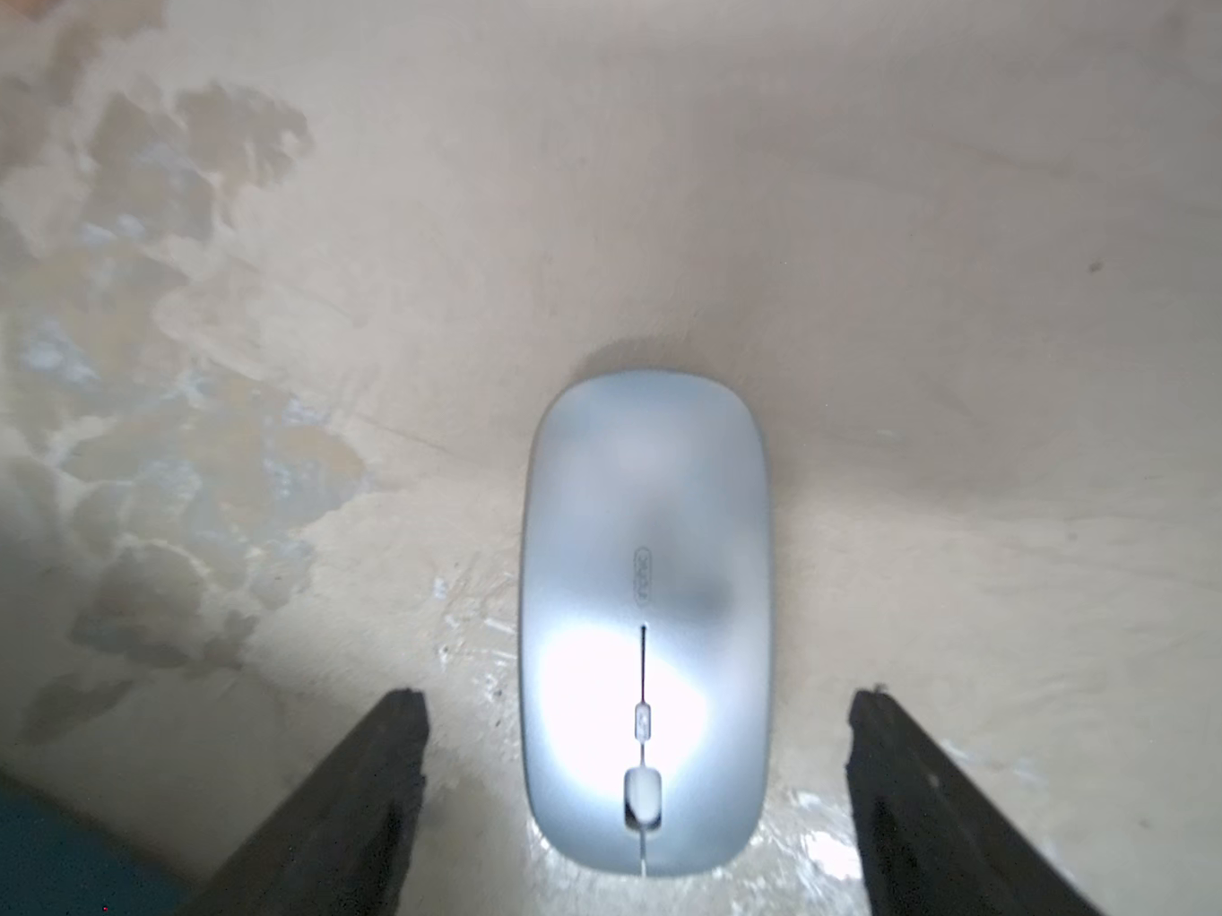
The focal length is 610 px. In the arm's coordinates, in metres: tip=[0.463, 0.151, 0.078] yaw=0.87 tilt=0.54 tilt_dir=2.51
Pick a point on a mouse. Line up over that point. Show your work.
Mouse: at (644, 660)
Where the gripper would land: (647, 647)
Gap right in the image ~ -0.001 m
Gap up in the image ~ -0.002 m
Image right, in the arm's axes = (cos(yaw), sin(yaw)) = (cos(0.87), sin(0.87)) = (0.645, 0.764)
Image up, in the arm's axes = (-sin(yaw), cos(yaw)) = (-0.764, 0.645)
Move = gap right * image right + gap up * image up = -0.001 * (0.645, 0.764) + (-0.002) * (-0.764, 0.645) = (0.001, -0.002) m
Target = tip + move = (0.463, 0.151) + (0.001, -0.002) = (0.464, 0.149) m
Distance to move = sqrt(0.001**2 + (-0.002)**2) = 0.002 m
Lined up to begin with (within 0.02 m)? 0.002 < 0.02, so yes
